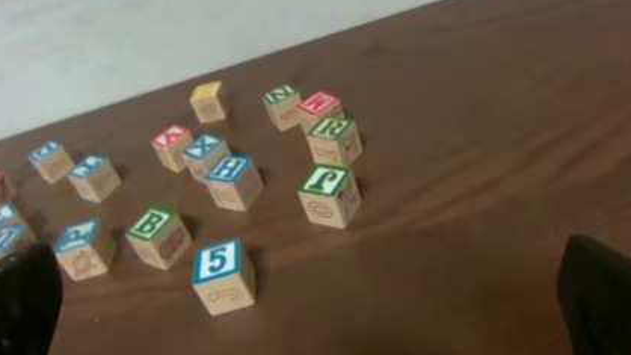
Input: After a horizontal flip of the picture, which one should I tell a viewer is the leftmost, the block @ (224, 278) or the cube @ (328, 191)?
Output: the cube
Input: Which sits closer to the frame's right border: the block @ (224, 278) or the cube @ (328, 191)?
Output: the cube
